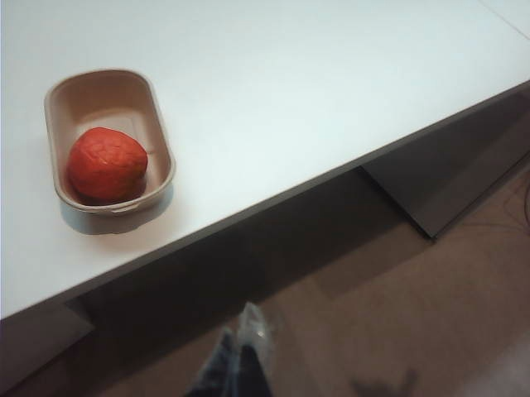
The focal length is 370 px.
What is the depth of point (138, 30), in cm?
55.4
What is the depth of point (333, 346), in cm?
106.1
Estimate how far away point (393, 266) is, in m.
1.20
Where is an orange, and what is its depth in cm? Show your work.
Position in the image: (108, 160)
Opposite edges: (98, 199), (115, 131)
Size in the image = √((115 - 98)² + (199 - 131)²) = 70 px
Real size ≈ 6.9 cm
Depth = focal length × real size / size in the image = 370 × 6.9 / 70 = 36.5 cm
